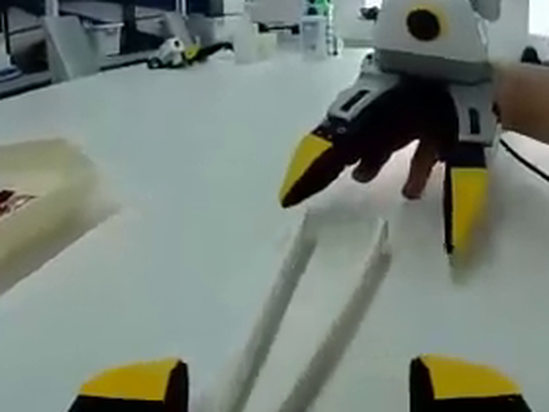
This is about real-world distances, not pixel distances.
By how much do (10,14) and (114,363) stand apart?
305.8 centimetres

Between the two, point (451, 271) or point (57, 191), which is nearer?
point (451, 271)

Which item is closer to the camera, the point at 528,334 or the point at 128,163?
the point at 528,334

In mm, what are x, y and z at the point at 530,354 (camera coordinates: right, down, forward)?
(102, 62, 137)

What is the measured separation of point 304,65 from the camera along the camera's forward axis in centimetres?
104.9

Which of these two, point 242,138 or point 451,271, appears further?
point 242,138

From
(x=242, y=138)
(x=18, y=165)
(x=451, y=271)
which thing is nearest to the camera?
(x=451, y=271)

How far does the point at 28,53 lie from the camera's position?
7.713ft

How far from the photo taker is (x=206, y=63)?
1.234 metres

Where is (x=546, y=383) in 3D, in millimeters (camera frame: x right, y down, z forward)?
(101, 70, 122)

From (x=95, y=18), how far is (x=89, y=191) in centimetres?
343.4

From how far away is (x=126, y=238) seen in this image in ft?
0.787

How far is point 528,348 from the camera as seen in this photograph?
0.140 m

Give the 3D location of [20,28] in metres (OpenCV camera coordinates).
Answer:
(-1.824, -1.212, 2.332)

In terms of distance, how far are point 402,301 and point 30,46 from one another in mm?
3021

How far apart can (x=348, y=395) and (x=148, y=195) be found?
0.218 meters

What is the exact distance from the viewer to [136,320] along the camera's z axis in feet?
0.568

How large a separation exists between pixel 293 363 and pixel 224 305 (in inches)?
1.87

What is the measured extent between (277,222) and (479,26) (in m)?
0.182

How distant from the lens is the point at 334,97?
0.637 m

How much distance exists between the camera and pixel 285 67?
102.1 cm

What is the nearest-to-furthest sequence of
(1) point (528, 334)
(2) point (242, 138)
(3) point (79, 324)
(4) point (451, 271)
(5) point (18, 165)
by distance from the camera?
(1) point (528, 334), (3) point (79, 324), (4) point (451, 271), (5) point (18, 165), (2) point (242, 138)

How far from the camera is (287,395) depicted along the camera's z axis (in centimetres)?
13.1
